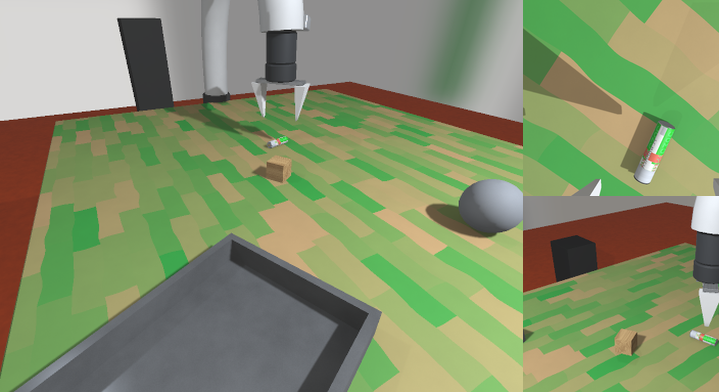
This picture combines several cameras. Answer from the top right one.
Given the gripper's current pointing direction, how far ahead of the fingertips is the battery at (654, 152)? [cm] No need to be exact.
~4 centimeters
